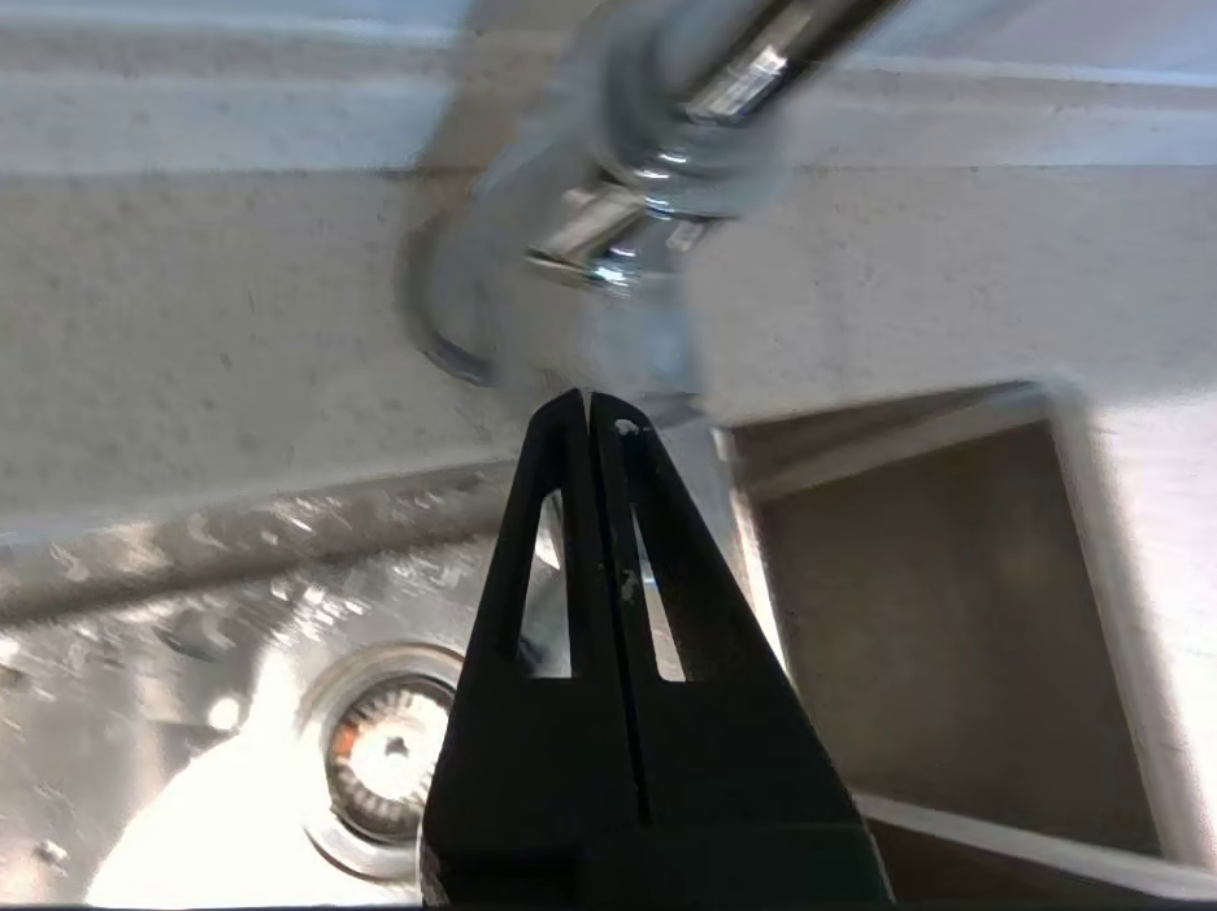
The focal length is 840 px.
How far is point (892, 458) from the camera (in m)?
0.385
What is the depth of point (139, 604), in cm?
43.2
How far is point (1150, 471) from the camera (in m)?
0.372
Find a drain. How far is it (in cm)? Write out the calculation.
Pixel: (378, 702)
Edge pixels: (341, 866), (390, 647)
Apparent size = √((390 − 341)² + (866 − 647)²) = 224 px
Physical size ≈ 11.6 cm
Distance from the camera = focal length × physical size ÷ apparent size = 840 × 11.6 ÷ 224 = 43.5 cm
